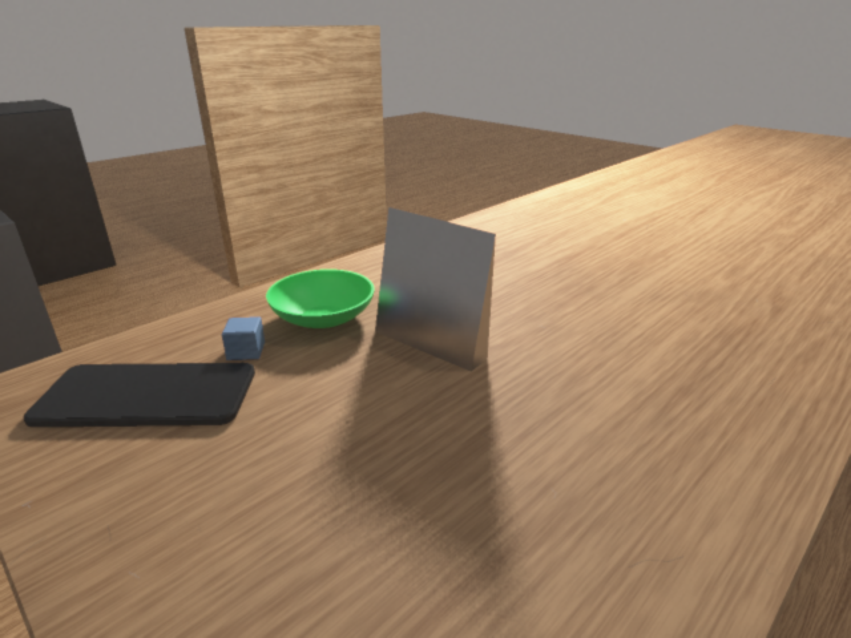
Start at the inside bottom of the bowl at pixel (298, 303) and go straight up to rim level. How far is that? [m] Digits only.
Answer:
0.028
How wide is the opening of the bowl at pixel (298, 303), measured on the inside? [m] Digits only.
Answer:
0.096
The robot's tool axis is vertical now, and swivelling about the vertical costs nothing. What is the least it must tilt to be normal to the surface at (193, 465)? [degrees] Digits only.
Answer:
0
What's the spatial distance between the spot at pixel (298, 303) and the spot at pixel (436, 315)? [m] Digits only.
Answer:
0.158
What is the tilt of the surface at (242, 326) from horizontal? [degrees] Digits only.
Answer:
2
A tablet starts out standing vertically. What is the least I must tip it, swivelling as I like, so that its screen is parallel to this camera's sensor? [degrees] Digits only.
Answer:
29
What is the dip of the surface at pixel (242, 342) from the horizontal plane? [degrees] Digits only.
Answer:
90
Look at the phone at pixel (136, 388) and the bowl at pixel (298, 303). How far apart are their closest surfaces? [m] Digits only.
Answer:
0.055
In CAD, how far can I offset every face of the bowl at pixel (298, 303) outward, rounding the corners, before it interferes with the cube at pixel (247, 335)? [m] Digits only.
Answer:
0.015
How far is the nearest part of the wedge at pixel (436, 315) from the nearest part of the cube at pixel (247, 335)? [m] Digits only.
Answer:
0.099
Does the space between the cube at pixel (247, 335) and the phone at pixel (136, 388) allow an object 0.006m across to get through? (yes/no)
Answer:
Yes
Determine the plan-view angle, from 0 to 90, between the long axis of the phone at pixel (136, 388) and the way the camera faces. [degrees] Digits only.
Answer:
89
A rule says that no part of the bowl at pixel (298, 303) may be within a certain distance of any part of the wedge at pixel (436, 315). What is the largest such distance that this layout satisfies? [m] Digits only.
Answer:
0.009
